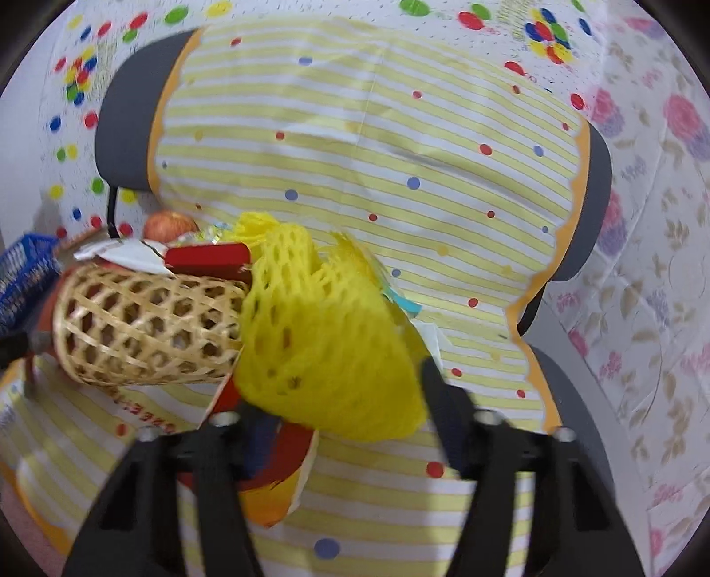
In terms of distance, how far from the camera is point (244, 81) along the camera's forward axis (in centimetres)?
21.6

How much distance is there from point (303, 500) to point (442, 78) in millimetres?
403

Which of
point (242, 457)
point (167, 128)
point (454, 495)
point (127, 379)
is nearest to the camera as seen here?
point (242, 457)

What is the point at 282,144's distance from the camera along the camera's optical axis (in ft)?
0.814

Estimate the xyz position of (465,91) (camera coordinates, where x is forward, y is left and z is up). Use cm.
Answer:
(22.7, -12.7, 23.7)

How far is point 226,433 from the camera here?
70 mm

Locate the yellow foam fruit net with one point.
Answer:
(327,337)

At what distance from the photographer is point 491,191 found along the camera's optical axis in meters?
0.266

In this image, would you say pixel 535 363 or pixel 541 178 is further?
pixel 535 363

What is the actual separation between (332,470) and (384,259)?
0.807 ft

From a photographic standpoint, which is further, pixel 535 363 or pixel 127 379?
pixel 535 363

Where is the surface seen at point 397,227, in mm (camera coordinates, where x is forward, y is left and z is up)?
(302, -50, 82)

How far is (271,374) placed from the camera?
8.8 centimetres

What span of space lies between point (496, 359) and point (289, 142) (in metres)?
0.335

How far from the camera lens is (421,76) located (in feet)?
0.728

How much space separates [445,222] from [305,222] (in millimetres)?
160

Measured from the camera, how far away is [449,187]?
0.270 m

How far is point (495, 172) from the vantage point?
255mm
